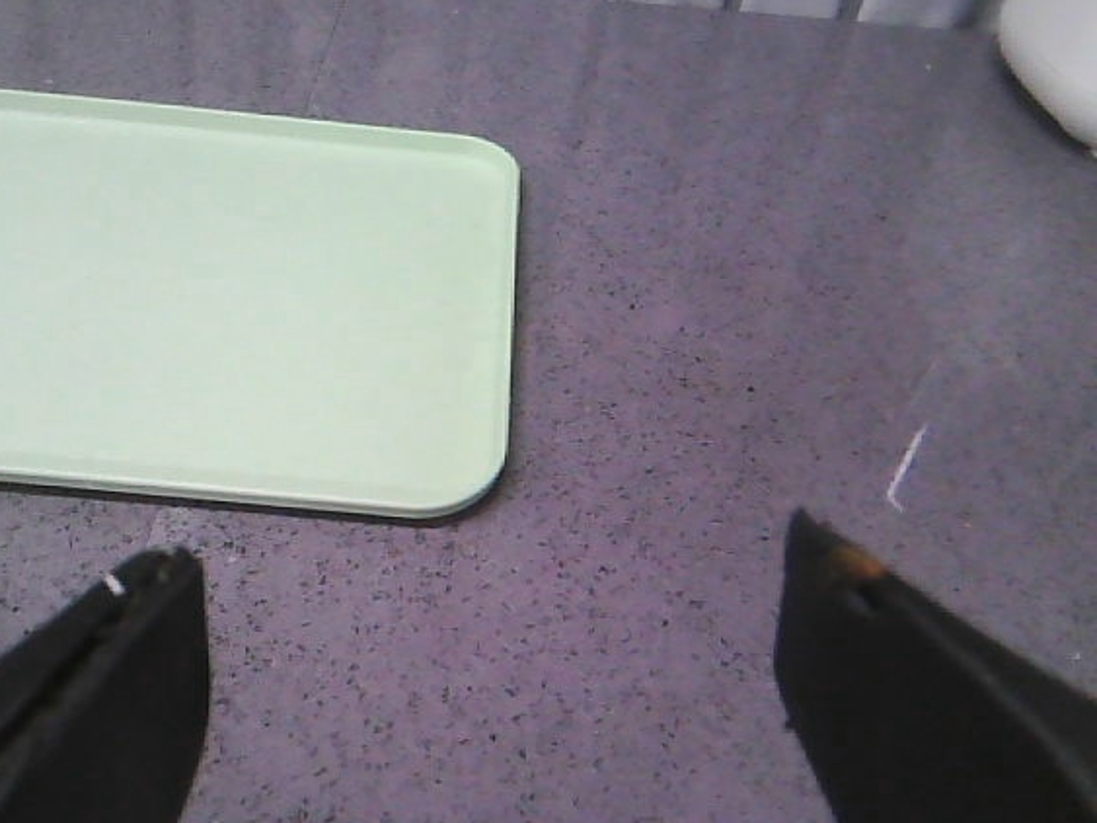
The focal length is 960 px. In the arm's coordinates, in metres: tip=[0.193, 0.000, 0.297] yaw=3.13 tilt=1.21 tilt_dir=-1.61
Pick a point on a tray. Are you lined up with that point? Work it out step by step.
Tray: at (112, 295)
Going straight down, the gripper lands: below the picture
Error right in the picture ≈ -0.157 m
Error up in the picture ≈ 0.276 m
Picture right, in the arm's axes = (cos(yaw), sin(yaw)) = (cos(3.13), sin(3.13)) = (-1.000, 0.012)
Picture up, in the arm's axes = (-sin(yaw), cos(yaw)) = (-0.012, -1.000)
Move = error right × picture right + error up × picture up = -0.157 × (-1.000, 0.012) + 0.276 × (-0.012, -1.000) = (0.154, -0.278) m
Goal = tip + move = (0.193, 0.000) + (0.154, -0.278) = (0.347, -0.278) m
Length of the move = √(0.154² + (-0.278)²) = 0.318 m
Lined up (within 0.02 m)? 0.318 ≥ 0.02, so no
